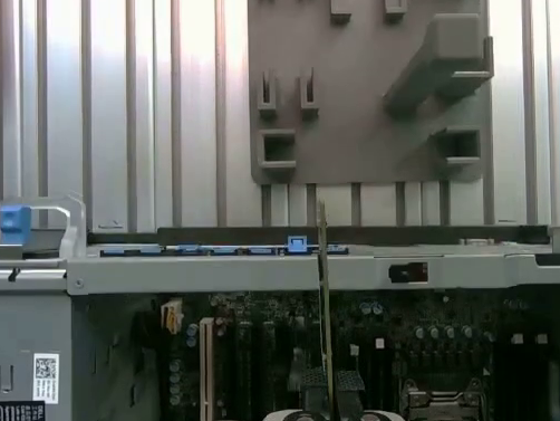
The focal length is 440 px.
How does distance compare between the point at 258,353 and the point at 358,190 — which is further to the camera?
the point at 358,190

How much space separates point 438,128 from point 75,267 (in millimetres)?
306

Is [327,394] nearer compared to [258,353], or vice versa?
[327,394]

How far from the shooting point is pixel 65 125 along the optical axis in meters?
0.400

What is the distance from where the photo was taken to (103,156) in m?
0.398

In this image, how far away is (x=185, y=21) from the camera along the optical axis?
1.316 ft

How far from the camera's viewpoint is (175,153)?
0.398 m

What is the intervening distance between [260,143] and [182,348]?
0.598 feet

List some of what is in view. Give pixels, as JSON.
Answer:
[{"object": "ram", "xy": [324, 294]}]

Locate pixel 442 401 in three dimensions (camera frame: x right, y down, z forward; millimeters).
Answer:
(136, 160, 359)

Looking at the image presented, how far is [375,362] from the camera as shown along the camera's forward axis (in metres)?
0.363

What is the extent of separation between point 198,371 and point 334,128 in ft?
0.777

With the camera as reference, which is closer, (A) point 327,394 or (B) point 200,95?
(A) point 327,394

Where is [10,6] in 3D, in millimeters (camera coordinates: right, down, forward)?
(-240, -182, 406)

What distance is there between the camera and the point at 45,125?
1.323 feet

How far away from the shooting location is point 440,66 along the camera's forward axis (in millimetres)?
258

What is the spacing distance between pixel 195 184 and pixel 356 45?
0.187 metres

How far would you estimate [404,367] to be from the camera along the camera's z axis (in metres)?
0.365
